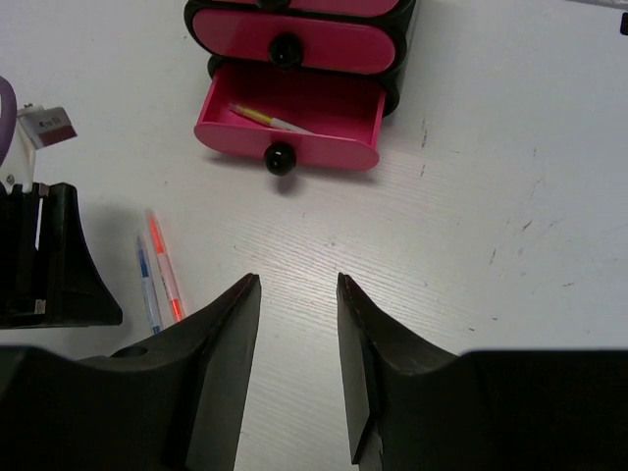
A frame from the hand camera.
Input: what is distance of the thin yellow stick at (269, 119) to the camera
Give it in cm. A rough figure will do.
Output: around 39 cm
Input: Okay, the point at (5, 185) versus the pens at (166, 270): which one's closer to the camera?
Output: the point at (5, 185)
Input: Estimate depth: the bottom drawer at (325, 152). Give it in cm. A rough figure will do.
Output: around 35 cm
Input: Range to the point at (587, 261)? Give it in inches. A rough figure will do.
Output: around 13 in
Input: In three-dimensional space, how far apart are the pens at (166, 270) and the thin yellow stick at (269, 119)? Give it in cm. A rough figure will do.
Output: around 18 cm
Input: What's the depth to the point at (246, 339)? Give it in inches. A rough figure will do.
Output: around 5 in
